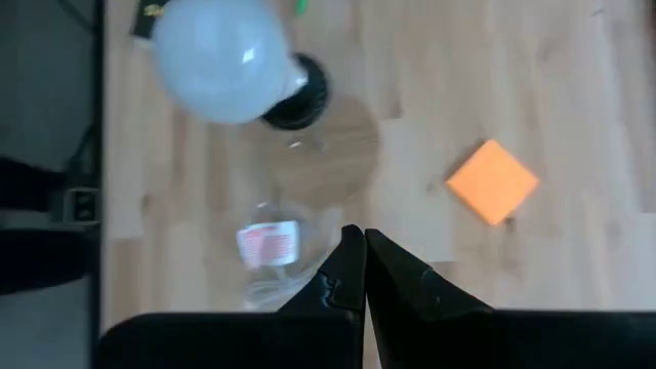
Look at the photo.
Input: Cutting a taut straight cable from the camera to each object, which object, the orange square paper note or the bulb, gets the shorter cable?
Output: the bulb
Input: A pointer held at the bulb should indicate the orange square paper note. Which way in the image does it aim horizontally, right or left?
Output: right
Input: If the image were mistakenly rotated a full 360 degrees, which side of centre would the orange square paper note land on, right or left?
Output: right
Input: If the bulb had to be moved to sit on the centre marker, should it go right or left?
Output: right
